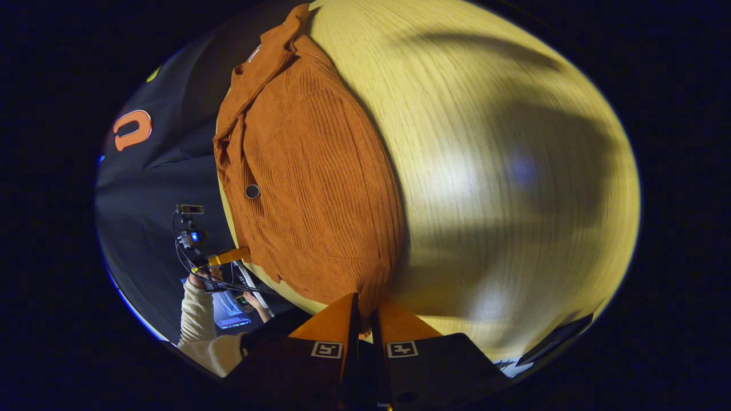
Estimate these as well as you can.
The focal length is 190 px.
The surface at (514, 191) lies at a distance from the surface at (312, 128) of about 0.146m.
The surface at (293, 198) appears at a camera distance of 0.167m.
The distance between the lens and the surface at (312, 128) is 0.129m.
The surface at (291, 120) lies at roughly 0.144m from the camera.
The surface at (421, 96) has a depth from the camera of 0.082m.
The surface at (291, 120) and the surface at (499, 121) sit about 0.166m from each other.
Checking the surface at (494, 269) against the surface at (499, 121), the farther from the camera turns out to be the surface at (494, 269).
